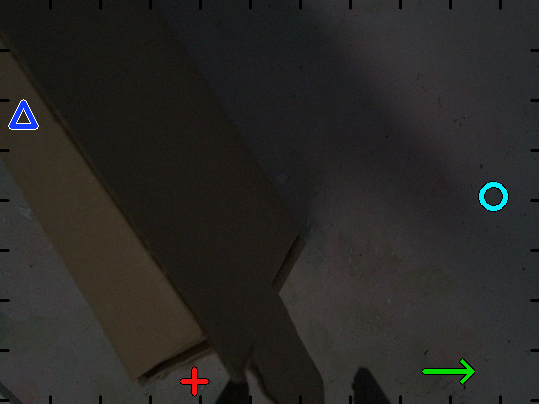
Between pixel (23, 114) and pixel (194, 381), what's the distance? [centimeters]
24.9 cm
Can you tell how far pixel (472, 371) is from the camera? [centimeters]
25.4 cm
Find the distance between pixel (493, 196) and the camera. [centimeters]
26.3 cm
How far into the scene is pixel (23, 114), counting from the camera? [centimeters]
10.3 cm
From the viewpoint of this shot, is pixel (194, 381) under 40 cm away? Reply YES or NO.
YES
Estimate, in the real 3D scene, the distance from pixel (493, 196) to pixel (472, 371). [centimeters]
16.0 cm
